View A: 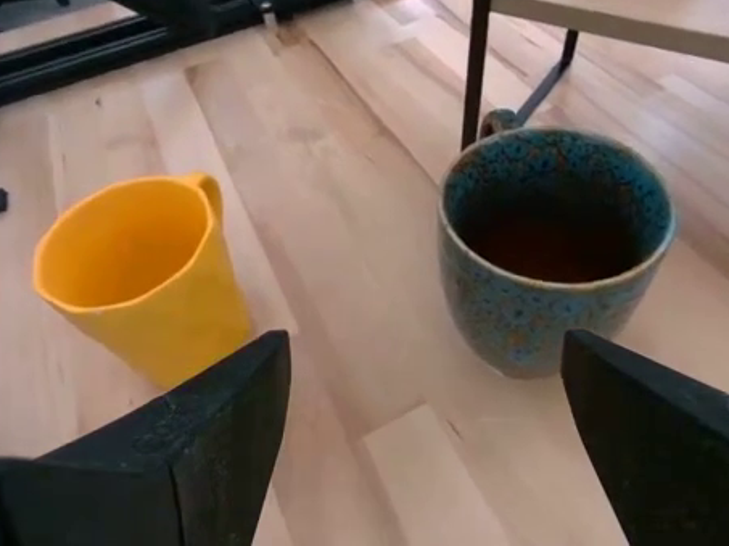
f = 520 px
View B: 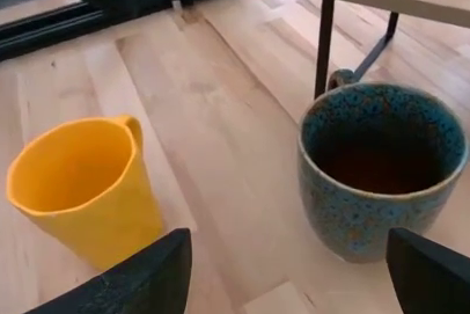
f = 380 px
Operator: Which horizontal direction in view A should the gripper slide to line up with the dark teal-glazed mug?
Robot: right
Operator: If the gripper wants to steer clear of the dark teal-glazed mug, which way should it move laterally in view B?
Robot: left
